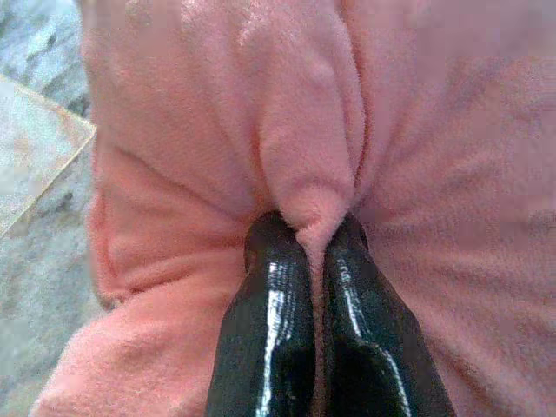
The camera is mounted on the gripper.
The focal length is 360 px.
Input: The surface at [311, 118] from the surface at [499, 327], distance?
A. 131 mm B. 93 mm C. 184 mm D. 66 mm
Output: D.
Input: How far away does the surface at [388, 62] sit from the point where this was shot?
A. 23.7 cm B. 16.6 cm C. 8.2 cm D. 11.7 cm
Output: C.
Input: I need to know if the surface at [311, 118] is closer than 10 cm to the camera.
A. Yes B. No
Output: A.
